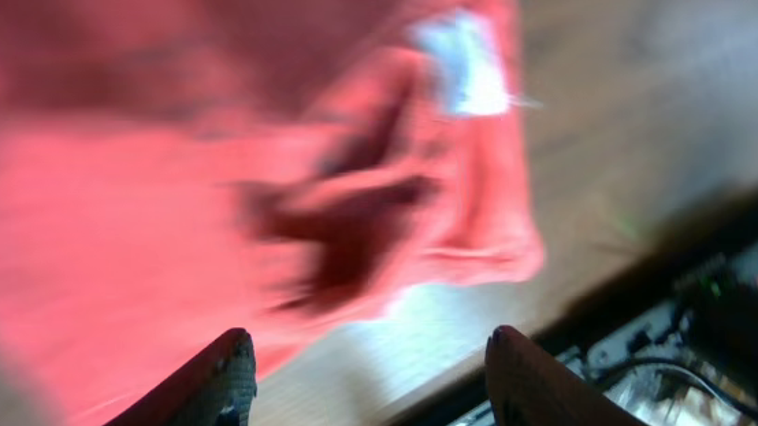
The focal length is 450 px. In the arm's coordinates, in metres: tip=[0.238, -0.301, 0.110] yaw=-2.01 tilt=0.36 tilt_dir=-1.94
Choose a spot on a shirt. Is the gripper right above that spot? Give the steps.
Shirt: pixel (178, 166)
Spot straight below the gripper: (275, 162)
Offset right in the image ≈ -0.040 m
Offset up in the image ≈ 0.002 m
Image right, in the arm's axes = (cos(yaw), sin(yaw)) = (cos(-2.01), sin(-2.01)) = (-0.425, -0.905)
Image up, in the arm's axes = (-sin(yaw), cos(yaw)) = (0.905, -0.425)
Move = offset right × image right + offset up × image up = -0.040 × (-0.425, -0.905) + 0.002 × (0.905, -0.425) = (0.019, 0.035) m
New position = tip + move = (0.238, -0.301) + (0.019, 0.035) = (0.257, -0.266) m
Length of the move = √(0.019² + 0.035²) = 0.040 m
Lined up (within 0.02 m)? 0.040 ≥ 0.02, so no
